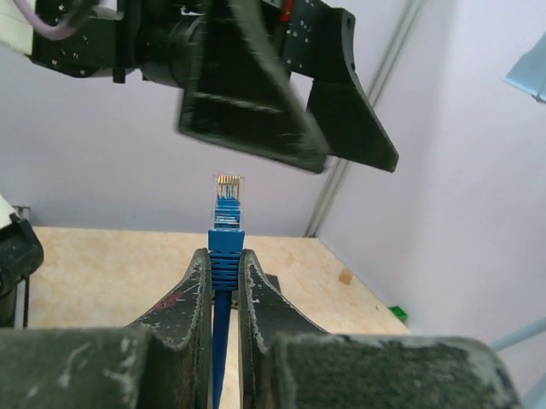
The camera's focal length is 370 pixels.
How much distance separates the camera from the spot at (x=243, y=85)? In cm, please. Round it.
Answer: 19 centimetres
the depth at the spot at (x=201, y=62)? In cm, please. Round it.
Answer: 19 centimetres
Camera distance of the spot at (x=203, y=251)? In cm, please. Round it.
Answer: 13 centimetres
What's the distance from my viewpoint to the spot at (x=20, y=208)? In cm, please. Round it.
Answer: 67 centimetres
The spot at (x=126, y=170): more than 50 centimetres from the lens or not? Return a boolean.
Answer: True
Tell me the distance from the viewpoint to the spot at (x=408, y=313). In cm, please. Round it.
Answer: 84 centimetres
